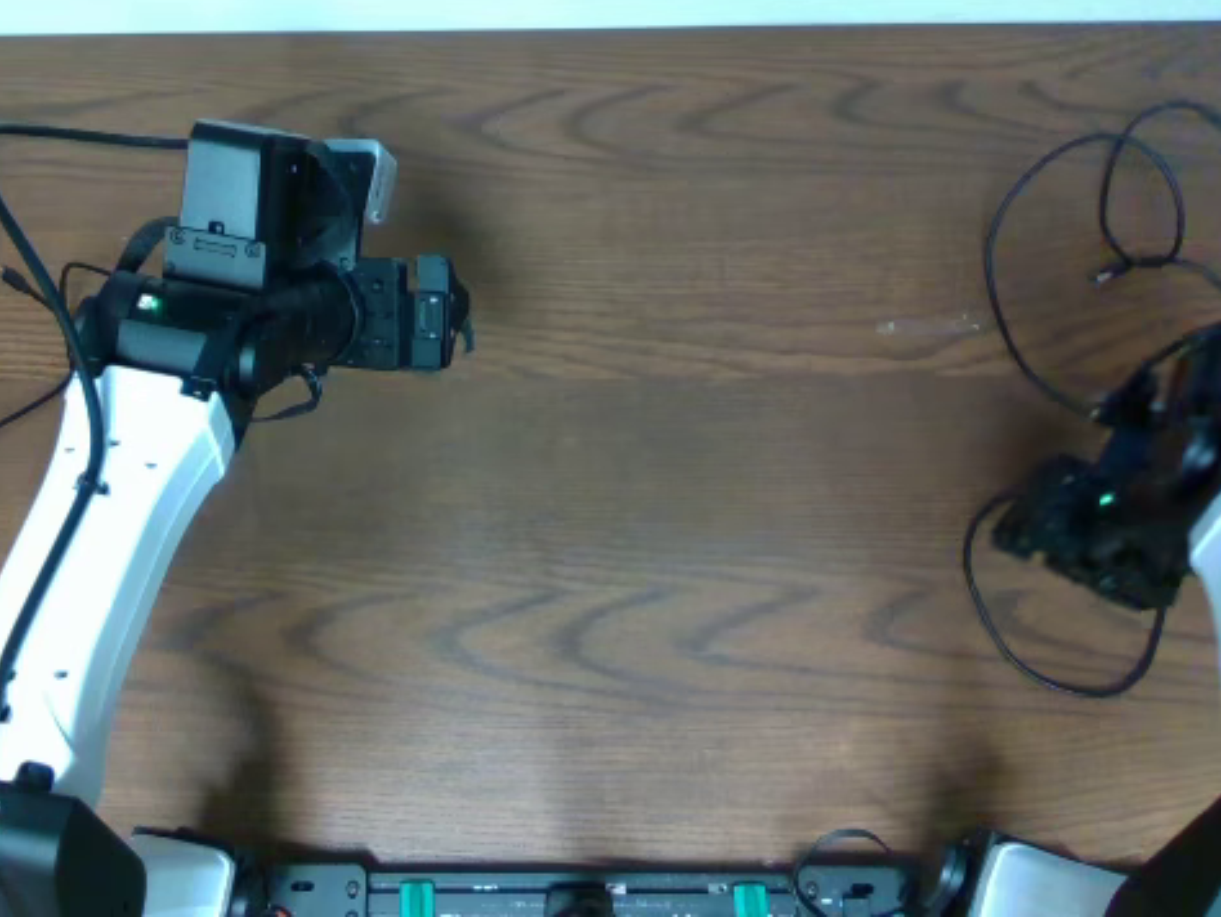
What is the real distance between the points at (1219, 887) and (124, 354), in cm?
46.6
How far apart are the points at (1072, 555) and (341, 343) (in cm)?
46.3
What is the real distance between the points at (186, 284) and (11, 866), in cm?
25.7
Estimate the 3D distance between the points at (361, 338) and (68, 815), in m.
0.345
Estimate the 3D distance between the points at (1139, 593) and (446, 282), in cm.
46.2
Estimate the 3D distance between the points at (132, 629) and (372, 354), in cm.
25.1
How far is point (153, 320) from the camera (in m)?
0.517
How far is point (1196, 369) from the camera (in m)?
0.649
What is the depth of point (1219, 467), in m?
0.557
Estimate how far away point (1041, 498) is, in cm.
72.8
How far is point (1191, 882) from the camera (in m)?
0.431
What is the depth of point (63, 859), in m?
0.398
